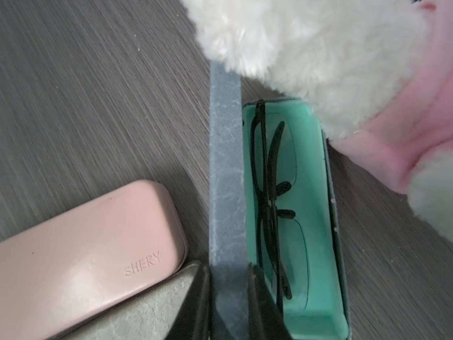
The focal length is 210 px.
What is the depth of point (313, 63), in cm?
8.3
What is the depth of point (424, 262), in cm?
16.5
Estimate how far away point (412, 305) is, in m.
0.16
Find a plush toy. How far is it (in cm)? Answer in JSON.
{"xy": [414, 78], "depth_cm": 8.7}
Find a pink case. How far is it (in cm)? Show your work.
Pixel: (26, 289)
Edge pixels: (39, 224), (84, 320)
Apparent span = √((84 − 39)² + (320 − 224)²) = 106 px
True span ≈ 6.7 cm
Depth = focal length × true span / apparent span = 210 × 6.7 / 106 = 13.3 cm
